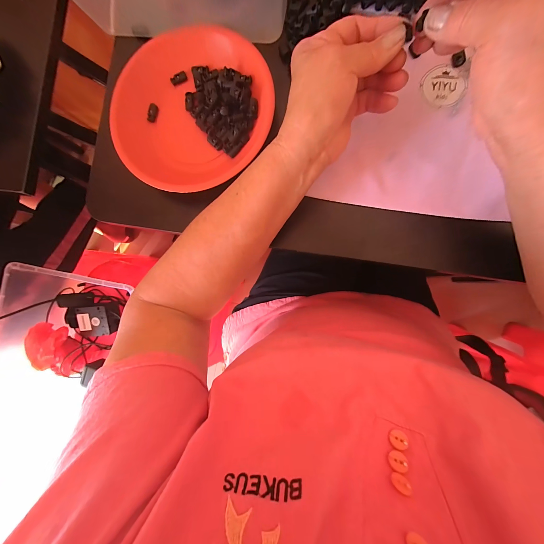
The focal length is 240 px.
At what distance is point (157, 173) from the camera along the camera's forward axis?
11.18 inches

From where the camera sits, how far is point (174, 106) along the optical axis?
0.309 m

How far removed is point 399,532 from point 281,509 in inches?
2.55

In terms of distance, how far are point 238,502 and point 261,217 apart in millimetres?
199

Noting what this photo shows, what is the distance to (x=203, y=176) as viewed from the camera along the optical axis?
0.284 m

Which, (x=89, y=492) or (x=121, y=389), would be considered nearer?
(x=89, y=492)

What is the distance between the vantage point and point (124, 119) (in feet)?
0.965

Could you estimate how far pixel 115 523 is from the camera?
114 mm

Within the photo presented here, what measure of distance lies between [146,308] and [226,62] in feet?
0.986

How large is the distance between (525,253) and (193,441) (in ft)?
1.010

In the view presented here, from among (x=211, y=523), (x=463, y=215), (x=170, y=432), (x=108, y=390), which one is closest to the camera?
(x=211, y=523)

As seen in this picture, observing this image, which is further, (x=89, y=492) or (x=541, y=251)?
(x=541, y=251)

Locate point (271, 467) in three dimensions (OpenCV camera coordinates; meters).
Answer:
(0.000, 0.118, 0.142)

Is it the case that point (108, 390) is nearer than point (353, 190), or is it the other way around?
point (108, 390)

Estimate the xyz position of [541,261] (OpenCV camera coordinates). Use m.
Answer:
(0.225, -0.008, 0.196)

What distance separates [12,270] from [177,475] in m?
0.621

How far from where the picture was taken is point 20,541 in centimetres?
11.4

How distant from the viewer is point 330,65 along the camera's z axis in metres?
0.178

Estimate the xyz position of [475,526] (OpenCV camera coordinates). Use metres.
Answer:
(0.111, 0.138, 0.128)

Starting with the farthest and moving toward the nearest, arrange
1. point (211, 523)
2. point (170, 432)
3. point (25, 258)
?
1. point (25, 258)
2. point (170, 432)
3. point (211, 523)

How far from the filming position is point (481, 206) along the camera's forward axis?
0.797 feet

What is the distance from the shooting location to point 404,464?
15.6cm
